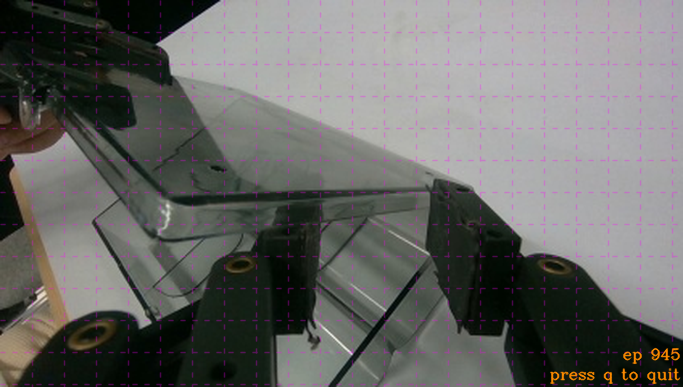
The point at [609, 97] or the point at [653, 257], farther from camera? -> That's the point at [609, 97].
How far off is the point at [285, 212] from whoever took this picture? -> Roughly 8.3cm from the viewpoint.
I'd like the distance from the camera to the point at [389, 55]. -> Looks like 31.3cm.
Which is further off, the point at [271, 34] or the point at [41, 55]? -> My answer is the point at [271, 34].
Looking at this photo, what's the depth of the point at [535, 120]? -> Estimated at 21.9cm.
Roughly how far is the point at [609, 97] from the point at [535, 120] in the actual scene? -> Somewhere around 4.5cm.
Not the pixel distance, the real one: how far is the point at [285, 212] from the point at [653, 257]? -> Approximately 16.8cm.
